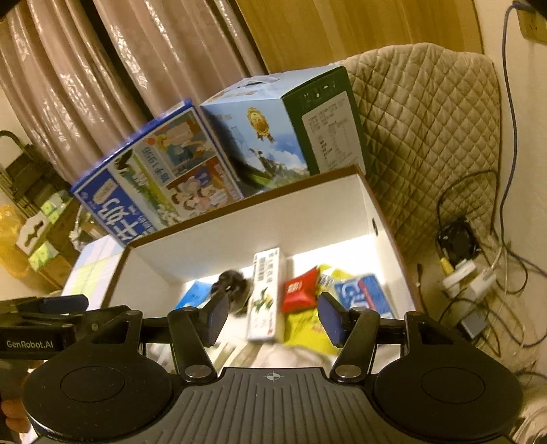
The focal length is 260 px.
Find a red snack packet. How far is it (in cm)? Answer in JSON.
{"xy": [299, 298], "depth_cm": 27.8}
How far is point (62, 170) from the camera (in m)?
1.47
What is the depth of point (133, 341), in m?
0.07
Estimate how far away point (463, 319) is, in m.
0.42
